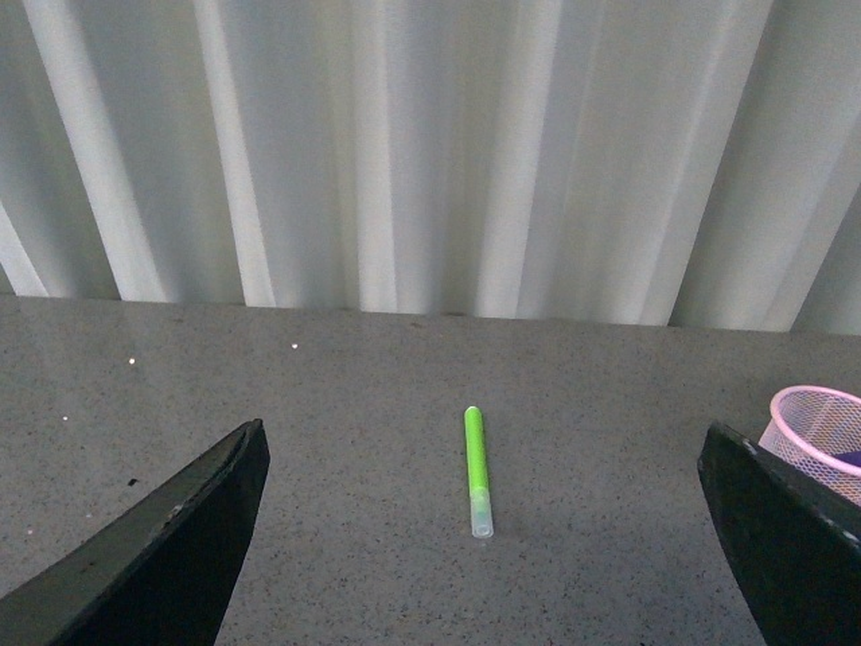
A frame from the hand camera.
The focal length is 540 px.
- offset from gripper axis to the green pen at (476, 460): right by 1 inch, down by 10 inches
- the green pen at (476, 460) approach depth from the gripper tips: 10 inches
